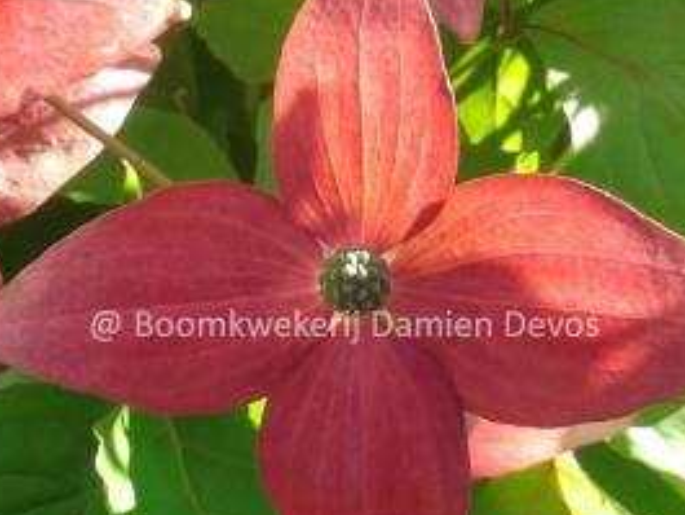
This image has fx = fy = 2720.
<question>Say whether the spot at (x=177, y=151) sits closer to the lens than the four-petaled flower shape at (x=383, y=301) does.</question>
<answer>no</answer>
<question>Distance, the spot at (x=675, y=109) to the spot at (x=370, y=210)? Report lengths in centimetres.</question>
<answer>7.7 cm</answer>
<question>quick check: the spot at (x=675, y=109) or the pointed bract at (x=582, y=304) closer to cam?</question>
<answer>the pointed bract at (x=582, y=304)</answer>
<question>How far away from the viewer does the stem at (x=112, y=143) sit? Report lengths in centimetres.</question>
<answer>29.5 cm</answer>
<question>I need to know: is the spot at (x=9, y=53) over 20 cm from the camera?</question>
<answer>yes</answer>
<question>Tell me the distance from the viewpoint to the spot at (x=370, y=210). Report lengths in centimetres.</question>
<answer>27.0 cm</answer>
